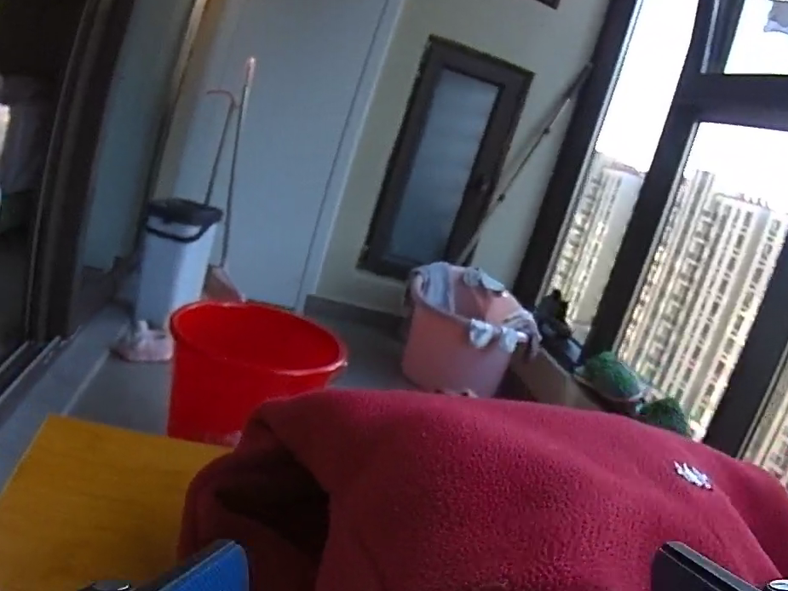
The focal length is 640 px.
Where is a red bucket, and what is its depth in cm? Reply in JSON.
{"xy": [215, 381], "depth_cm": 102.1}
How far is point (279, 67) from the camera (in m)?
2.00
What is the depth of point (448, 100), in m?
2.23
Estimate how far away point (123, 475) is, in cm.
30.4
